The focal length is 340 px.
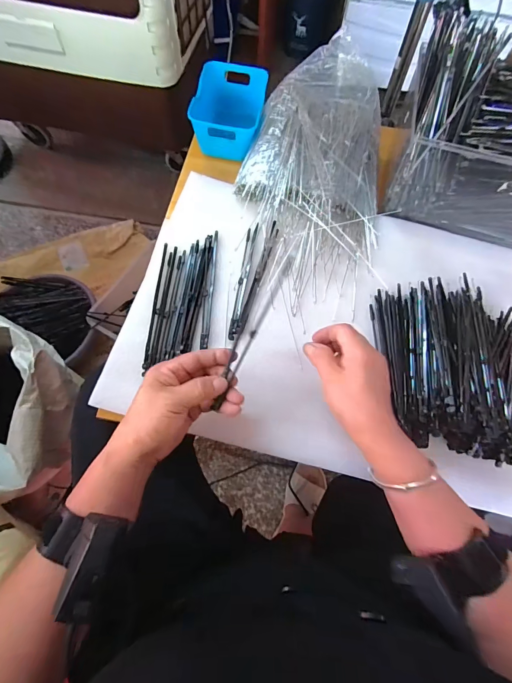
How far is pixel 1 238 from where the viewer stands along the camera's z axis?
108.9 cm

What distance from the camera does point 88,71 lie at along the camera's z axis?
2.896ft

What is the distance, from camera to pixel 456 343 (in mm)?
396

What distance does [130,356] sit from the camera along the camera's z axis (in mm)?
407

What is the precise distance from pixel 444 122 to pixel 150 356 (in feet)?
1.544

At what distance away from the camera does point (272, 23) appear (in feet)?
4.328

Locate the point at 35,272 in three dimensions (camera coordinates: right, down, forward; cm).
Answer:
(-65.9, -20.8, 101.9)

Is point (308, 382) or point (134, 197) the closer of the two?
point (308, 382)

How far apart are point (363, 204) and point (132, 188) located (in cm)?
97.0

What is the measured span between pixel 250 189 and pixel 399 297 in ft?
0.841

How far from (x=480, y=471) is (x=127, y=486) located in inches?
14.90

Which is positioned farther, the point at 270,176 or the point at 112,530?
the point at 270,176

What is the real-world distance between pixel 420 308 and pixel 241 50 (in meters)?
1.592

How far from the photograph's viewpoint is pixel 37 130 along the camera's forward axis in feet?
3.837

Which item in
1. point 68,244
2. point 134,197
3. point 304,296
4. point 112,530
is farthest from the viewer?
point 134,197

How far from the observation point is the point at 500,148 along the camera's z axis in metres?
0.423

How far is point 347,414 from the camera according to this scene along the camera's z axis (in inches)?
12.31

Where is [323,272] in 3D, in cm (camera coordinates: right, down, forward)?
(9.2, -9.4, 46.8)

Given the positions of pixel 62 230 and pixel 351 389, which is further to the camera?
pixel 62 230

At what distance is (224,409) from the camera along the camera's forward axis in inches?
13.36

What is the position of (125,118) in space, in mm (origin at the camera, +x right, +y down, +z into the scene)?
(-445, -759, 1160)

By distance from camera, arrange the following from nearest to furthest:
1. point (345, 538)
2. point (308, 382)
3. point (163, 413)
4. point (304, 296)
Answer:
point (163, 413)
point (308, 382)
point (304, 296)
point (345, 538)

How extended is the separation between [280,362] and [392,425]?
0.519 ft
